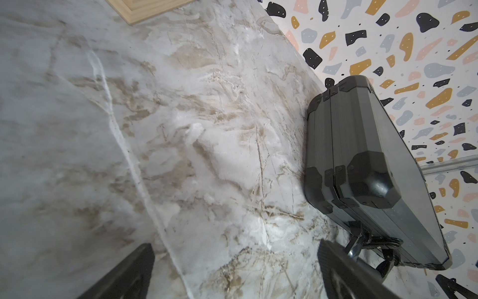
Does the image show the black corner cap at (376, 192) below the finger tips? No.
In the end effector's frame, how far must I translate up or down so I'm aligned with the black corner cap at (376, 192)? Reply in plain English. The gripper's vertical error to the black corner cap at (376, 192), expressed in its own frame, is 2.8 cm down.
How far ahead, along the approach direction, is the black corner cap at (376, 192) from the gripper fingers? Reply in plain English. The along-axis distance from the fingertips to the black corner cap at (376, 192) works out to 8.3 cm.
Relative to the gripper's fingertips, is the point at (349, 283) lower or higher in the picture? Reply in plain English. In the picture, the point at (349, 283) appears lower than the gripper's fingertips.
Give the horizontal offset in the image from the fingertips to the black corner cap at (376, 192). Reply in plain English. The arm's lateral step to align the jaws with the black corner cap at (376, 192) is 15.2 cm right.
